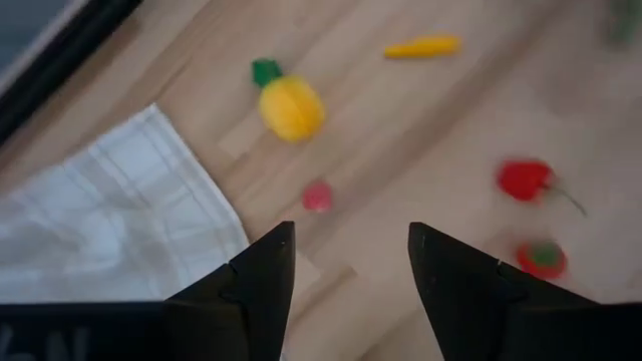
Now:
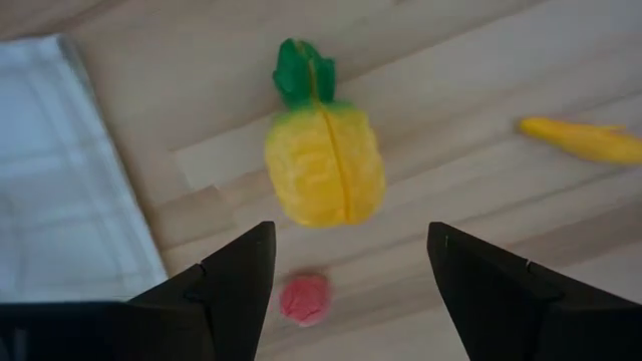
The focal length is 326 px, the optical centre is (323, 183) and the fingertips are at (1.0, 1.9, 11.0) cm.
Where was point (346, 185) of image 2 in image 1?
[303, 114]
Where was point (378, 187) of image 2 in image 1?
[317, 106]
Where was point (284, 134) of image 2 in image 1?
[265, 98]
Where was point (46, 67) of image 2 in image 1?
[151, 120]
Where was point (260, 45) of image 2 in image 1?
[241, 68]
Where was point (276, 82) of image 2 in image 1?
[254, 80]
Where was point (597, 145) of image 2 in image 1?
[430, 48]
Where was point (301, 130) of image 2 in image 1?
[271, 92]
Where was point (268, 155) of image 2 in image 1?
[263, 113]
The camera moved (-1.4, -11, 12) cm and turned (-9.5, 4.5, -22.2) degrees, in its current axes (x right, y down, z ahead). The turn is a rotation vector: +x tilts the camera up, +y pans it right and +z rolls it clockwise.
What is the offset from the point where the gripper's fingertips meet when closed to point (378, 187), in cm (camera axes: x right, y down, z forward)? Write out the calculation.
Same point in image 1: (317, 106)
Lens distortion: small
Corrected for the turn = (317, 106) rotated by (9.5, -4.5, 22.2) degrees = (333, 46)
Disparity in y = 46 − 187 = -141 px
Pixels from centre = 46 − 183 = -137 px
Depth = (focal length × move down − pixels from centre × move ahead) ÷ disparity = (326 × (-11) − (-137) × 12) ÷ (-141) = (-3586 − (-1644)) ÷ (-141) = -1942 ÷ (-141) = 13.8 cm
Right of the camera = (x − centre x) × depth ÷ focal length = (378 − 323) × 13.8 ÷ 326 = 2.3 cm
Down from the camera = (y − centre y) × depth ÷ focal length = (187 − 183) × 13.8 ÷ 326 = 0.2 cm
From the fingertips = (right, down, depth) − fingertips = (2.3, 0.2, 13.8) − (1.0, 1.9, 11.0) = (1.3, -1.7, 2.8) cm
If I closed now, would that point be between the fingertips? no
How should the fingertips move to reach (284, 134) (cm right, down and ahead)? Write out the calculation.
Same point in image 1: (265, 98)
Lens distortion: small
Corrected for the turn = (265, 98) rotated by (9.5, -4.5, 22.2) degrees = (285, 14)
Disparity in y = 14 − 134 = -120 px
Pixels from centre = 14 − 183 = -169 px
Depth = (focal length × move down − pixels from centre × move ahead) ÷ disparity = (326 × (-11) − (-169) × 12) ÷ (-120) = (-3586 − (-2028)) ÷ (-120) = -1558 ÷ (-120) = 13.0 cm
Right of the camera = (x − centre x) × depth ÷ focal length = (284 − 323) × 13.0 ÷ 326 = -1.6 cm
Down from the camera = (y − centre y) × depth ÷ focal length = (134 − 183) × 13.0 ÷ 326 = -2.0 cm
From the fingertips = (right, down, depth) − fingertips = (-1.6, -2.0, 13.0) − (1.0, 1.9, 11.0) = (-2.6, -3.9, 2.0) cm
If I closed now, would that point be between the fingertips? no
